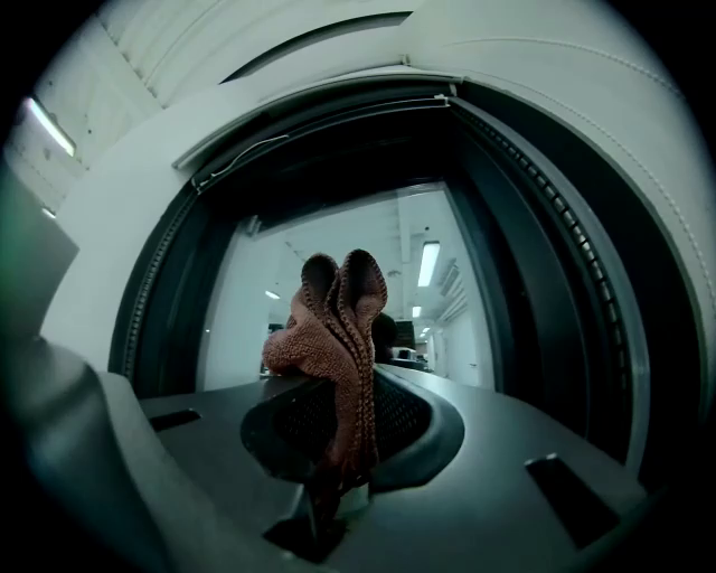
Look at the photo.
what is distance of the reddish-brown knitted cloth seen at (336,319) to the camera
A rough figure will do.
94 millimeters
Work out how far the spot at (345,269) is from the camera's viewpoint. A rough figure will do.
101 millimeters
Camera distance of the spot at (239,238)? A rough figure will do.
523 millimeters
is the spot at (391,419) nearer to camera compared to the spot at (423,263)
Yes
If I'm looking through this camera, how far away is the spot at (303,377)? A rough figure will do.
78 millimeters
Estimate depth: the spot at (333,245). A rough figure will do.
2350 millimeters
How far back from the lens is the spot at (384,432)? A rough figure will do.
75 millimeters
